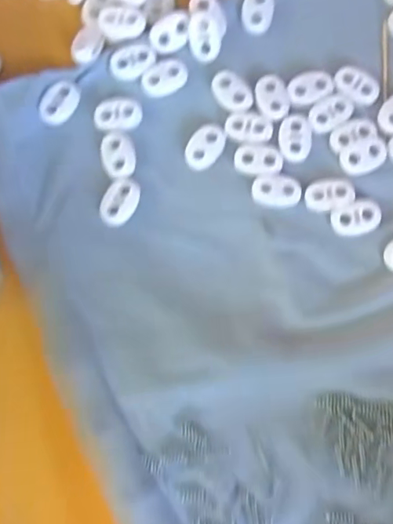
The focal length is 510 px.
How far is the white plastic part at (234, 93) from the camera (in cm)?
24.1
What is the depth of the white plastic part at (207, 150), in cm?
23.7
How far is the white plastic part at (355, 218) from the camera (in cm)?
23.0
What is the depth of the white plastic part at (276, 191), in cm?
23.2
